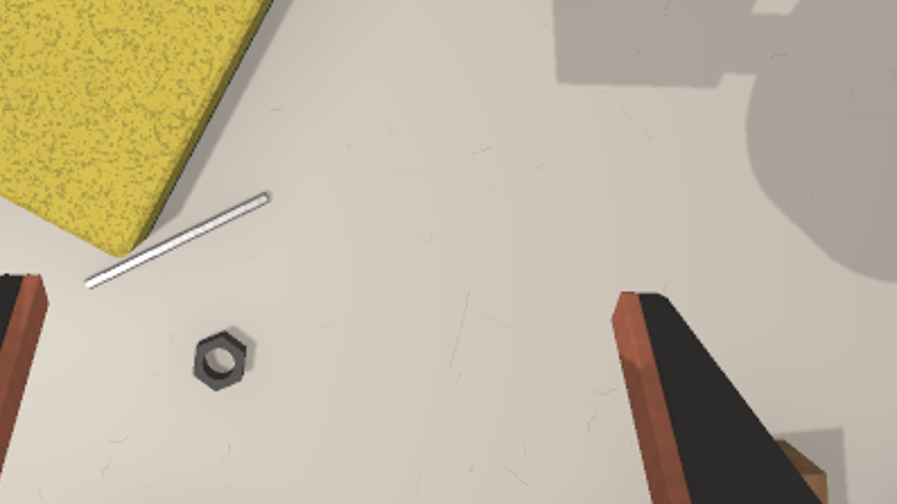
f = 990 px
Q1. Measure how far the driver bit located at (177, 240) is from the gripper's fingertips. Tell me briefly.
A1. Approximately 213 mm.

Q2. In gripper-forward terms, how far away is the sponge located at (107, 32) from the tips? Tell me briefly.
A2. Roughly 160 mm ahead of the tips.

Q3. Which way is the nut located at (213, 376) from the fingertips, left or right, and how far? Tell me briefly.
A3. 40 mm to the left or so.

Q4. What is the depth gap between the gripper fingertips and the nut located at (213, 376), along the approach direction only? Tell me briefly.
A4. Still 111 mm.

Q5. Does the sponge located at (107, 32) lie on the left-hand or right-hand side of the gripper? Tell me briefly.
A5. Left, I think.

